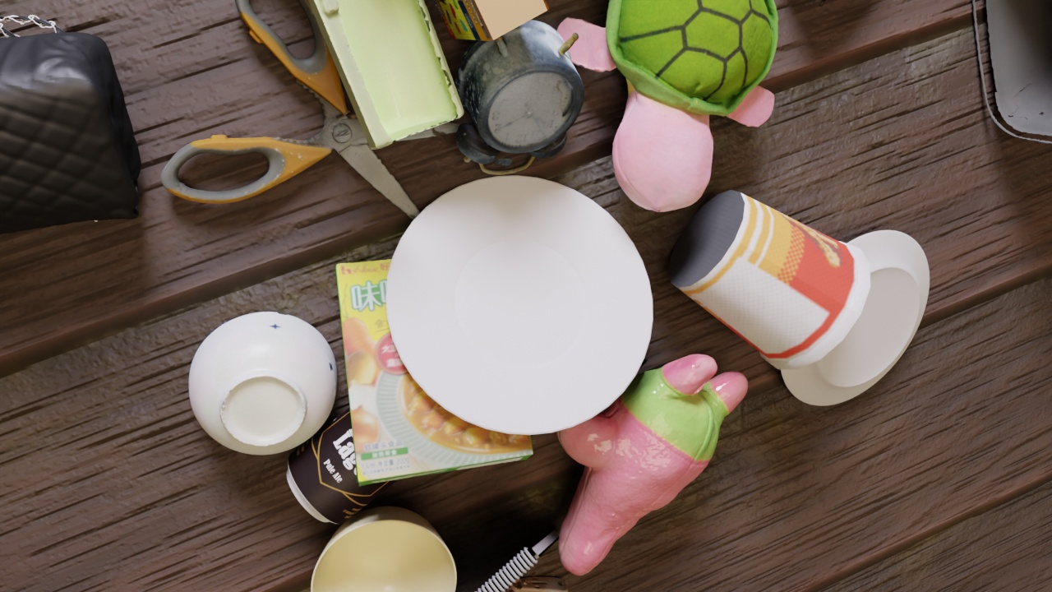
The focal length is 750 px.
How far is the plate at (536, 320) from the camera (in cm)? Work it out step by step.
Endpoints: (386, 305), (653, 305)
True size ≈ 20.8 cm
Apparent size = 653 - 386 = 267 px
Distance = focal length · true size / apparent size = 750 · 20.8 / 267 = 58.4 cm
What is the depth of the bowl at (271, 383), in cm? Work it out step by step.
Endpoints: (188, 383), (336, 383)
True size ≈ 11.5 cm
Apparent size = 336 - 188 = 148 px
Distance = focal length · true size / apparent size = 750 · 11.5 / 148 = 58.3 cm
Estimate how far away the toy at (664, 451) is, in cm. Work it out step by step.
Endpoints: (558, 547), (747, 381)
True size ≈ 22.7 cm
Apparent size = √((747 - 558)² + (547 - 381)²) = 252 px
Distance = focal length · true size / apparent size = 750 · 22.7 / 252 = 67.6 cm
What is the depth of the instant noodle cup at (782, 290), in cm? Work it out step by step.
Endpoints: (692, 218), (851, 330)
True size ≈ 16.6 cm
Apparent size = √((851 - 692)² + (330 - 218)²) = 194 px
Distance = focal length · true size / apparent size = 750 · 16.6 / 194 = 64.2 cm
